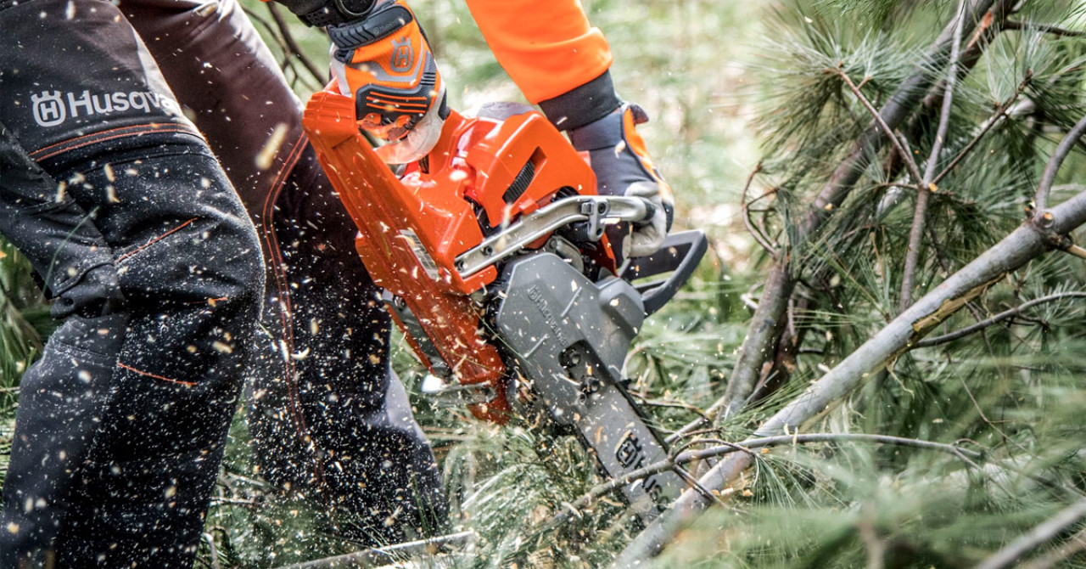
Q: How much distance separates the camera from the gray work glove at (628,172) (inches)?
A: 55.6 inches.
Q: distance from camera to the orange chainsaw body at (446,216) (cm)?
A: 127.3 centimeters.
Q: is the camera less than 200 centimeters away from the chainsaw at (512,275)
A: Yes.
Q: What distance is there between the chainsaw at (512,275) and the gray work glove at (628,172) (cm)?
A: 20.8 centimeters.
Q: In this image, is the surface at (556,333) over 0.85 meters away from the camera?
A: Yes.
